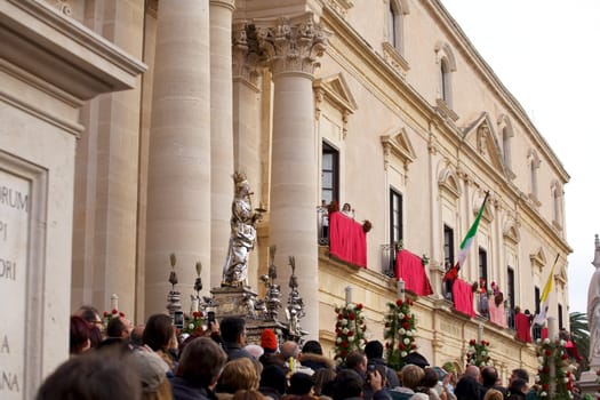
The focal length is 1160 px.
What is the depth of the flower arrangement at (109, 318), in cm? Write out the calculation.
Edge pixels: (104, 327), (124, 314)
Physical size ≈ 28.7 cm
Size in pixels = √((124 - 104)² + (327 - 314)²) = 24 px
Distance from the camera = focal length × physical size / size in pixels = 1160 × 28.7 / 24 = 1387.2 cm
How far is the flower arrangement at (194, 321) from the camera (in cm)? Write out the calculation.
Edge pixels: (194, 311), (194, 334)
Physical size ≈ 27.8 cm
Size in pixels = 334 - 311 = 23 px
Distance from the camera = focal length × physical size / size in pixels = 1160 × 27.8 / 23 = 1402.1 cm
